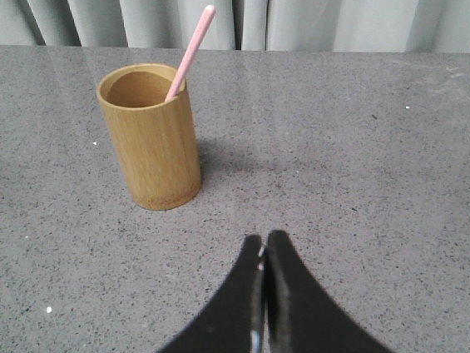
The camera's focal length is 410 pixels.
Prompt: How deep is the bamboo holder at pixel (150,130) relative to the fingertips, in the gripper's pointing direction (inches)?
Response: Around 9 in forward.

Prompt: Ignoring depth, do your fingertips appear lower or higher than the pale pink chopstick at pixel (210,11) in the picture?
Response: In the picture, the fingertips appear lower than the pale pink chopstick at pixel (210,11).

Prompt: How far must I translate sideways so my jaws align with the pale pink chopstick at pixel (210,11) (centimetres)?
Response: From here, 4 cm left.

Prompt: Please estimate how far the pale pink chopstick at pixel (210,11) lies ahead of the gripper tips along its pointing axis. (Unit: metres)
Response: About 0.21 m.

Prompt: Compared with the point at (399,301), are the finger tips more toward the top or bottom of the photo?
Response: The finger tips are nearer the top of the photo than the point at (399,301).

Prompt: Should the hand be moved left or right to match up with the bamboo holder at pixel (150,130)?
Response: Left, judging by the image.

